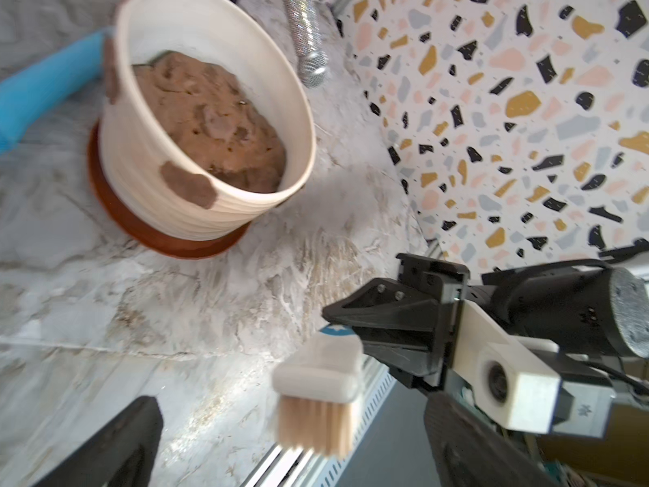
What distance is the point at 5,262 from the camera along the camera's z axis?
0.746 feet

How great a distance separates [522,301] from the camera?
0.791 ft

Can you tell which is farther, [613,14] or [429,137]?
[429,137]

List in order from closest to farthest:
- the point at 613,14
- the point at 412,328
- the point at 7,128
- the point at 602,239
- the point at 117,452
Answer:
the point at 117,452 → the point at 412,328 → the point at 7,128 → the point at 613,14 → the point at 602,239

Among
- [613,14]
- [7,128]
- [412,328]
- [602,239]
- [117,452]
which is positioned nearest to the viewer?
[117,452]

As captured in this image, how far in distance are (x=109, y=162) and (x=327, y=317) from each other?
25.8 centimetres

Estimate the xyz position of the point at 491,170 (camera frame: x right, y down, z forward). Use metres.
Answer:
(0.443, -0.181, 0.796)

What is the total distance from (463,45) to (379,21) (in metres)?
0.24

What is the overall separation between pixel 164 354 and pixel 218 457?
5.49 inches

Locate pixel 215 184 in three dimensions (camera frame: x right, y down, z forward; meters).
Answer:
(-0.088, -0.044, 0.211)

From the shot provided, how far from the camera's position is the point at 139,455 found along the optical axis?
0.241 ft

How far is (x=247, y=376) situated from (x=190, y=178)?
0.905 ft

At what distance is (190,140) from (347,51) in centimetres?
78.0

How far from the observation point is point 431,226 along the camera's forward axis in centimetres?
92.7

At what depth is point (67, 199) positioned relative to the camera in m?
0.27

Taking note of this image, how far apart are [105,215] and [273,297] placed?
24.8 cm

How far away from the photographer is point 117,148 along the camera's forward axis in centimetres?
22.8

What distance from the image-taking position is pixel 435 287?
0.21 meters

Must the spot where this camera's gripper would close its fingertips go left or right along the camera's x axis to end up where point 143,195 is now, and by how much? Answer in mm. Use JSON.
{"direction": "left", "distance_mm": 166}

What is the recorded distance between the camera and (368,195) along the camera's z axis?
0.70 m

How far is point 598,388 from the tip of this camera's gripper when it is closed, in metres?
0.14

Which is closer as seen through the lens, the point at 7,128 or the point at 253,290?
the point at 7,128

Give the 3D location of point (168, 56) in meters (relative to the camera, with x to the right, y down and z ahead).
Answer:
(-0.165, -0.185, 0.277)

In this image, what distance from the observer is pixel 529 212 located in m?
0.79

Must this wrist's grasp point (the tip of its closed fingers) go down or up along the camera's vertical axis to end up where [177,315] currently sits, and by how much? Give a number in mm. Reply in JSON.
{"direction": "down", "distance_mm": 32}

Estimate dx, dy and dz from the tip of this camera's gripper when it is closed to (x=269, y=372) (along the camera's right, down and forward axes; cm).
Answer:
(-7.3, 12.8, 30.3)

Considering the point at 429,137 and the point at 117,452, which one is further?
the point at 429,137
